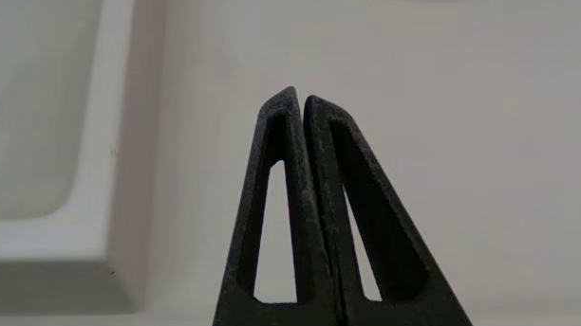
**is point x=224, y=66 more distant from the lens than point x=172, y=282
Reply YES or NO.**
YES

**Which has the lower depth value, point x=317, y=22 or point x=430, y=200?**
point x=430, y=200

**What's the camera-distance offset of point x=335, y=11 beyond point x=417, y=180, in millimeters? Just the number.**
49

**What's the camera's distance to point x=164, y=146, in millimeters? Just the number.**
279

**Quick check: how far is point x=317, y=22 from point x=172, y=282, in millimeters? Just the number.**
153

